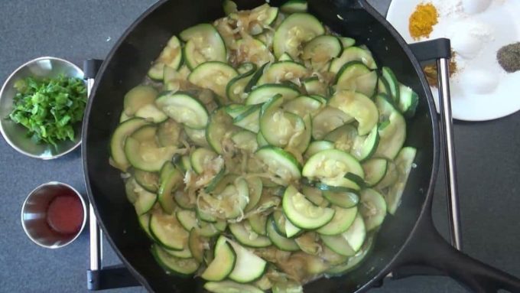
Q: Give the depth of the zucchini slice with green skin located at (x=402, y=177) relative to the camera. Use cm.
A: 64.2
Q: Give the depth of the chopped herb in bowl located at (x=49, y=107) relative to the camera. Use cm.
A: 71.9
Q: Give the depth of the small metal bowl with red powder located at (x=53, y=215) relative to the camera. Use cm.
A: 74.1
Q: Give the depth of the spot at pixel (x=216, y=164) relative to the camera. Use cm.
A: 64.1
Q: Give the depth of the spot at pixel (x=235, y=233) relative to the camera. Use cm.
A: 64.4
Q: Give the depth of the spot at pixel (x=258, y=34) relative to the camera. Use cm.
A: 67.7
